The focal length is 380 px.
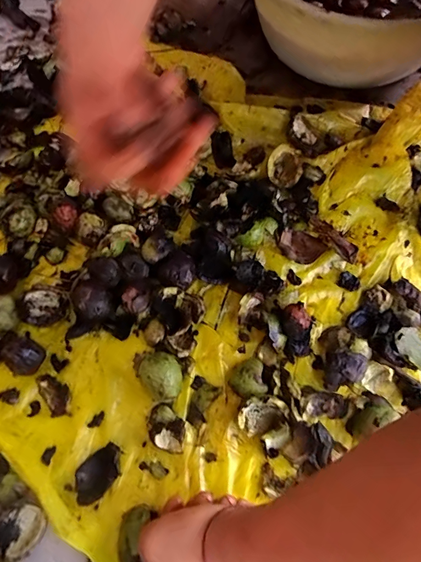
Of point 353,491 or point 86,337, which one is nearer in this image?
point 353,491

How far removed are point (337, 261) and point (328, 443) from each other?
0.200m

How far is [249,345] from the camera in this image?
1.374 feet

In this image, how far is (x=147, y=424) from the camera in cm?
39.3

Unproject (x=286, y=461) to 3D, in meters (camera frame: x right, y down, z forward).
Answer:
(0.074, 0.177, 0.373)

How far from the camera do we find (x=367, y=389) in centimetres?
39.1

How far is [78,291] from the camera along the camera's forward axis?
0.422 meters

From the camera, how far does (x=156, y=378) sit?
373 mm

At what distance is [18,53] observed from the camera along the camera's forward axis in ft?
2.068

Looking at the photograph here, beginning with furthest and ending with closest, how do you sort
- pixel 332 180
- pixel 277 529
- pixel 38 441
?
1. pixel 332 180
2. pixel 38 441
3. pixel 277 529

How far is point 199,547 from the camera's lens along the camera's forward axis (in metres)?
0.282

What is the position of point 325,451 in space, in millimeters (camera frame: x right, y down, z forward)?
(110, 163, 365)

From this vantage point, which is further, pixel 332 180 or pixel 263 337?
pixel 332 180

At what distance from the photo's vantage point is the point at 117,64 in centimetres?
29.9

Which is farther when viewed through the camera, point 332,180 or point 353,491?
point 332,180

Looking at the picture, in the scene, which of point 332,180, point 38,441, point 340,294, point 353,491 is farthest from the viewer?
point 332,180

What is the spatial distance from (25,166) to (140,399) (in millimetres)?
356

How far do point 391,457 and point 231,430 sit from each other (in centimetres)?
22.8

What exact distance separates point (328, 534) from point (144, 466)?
0.237m

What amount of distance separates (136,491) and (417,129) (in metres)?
0.535

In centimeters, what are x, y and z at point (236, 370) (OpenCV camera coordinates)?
(2.8, 9.7, 41.2)

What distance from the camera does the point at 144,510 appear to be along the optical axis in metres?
0.352

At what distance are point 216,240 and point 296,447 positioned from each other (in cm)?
23.5
